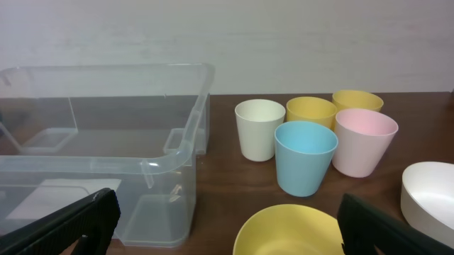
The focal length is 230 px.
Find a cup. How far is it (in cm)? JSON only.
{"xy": [306, 140], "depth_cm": 32.0}
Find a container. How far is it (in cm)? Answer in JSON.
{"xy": [104, 127], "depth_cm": 46.3}
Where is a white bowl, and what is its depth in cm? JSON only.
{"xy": [428, 176], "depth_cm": 29.0}
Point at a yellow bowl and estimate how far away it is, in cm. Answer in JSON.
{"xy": [291, 229], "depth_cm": 24.8}
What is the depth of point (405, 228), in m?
0.063
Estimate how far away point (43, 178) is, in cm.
19.1
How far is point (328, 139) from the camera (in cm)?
29.5
